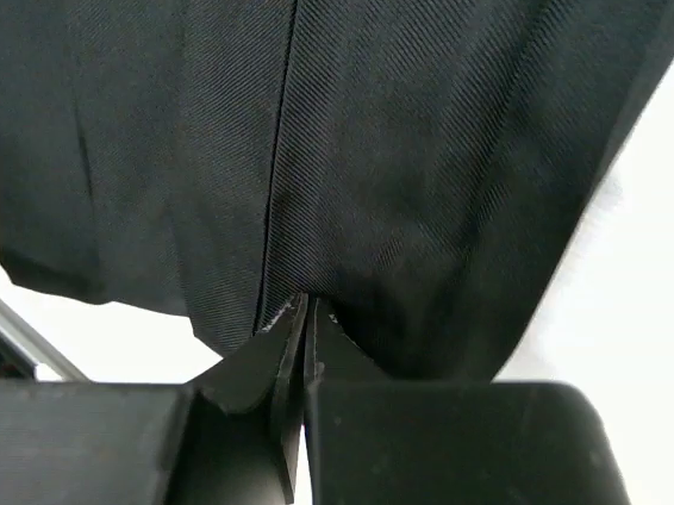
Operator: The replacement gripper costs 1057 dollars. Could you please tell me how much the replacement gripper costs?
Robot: The replacement gripper costs 1057 dollars.
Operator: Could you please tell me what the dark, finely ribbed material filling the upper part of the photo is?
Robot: A piece of dark fabric
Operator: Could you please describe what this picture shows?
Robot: A close-up view shows the dark jaws of a gripper at a piece of black, ribbed-looking fabric, with a bright white surface behind it.
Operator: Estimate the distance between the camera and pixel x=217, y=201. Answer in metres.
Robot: ~0.17m
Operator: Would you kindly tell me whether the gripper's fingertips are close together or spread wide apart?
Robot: The gripper's fingertips are close together.
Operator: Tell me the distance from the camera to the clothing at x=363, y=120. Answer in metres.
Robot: ~0.14m
